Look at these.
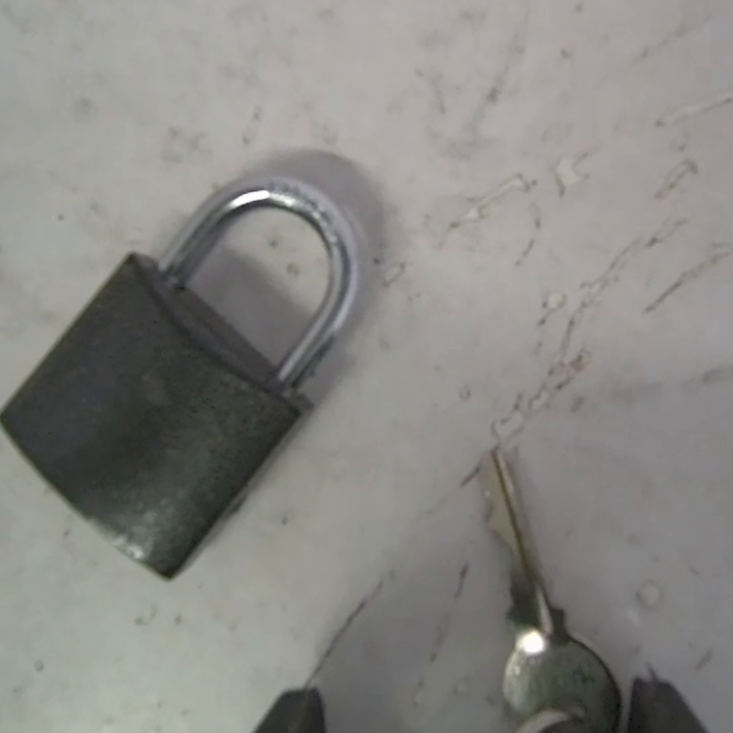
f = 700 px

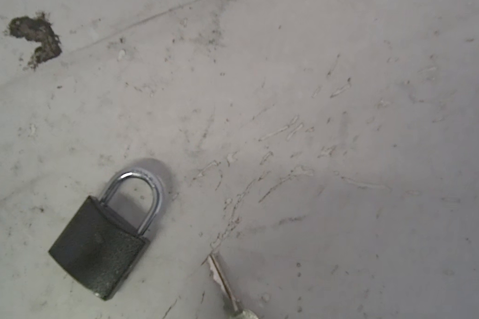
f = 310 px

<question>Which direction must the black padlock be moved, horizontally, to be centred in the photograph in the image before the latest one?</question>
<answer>Right</answer>
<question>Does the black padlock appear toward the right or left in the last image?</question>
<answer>Left</answer>
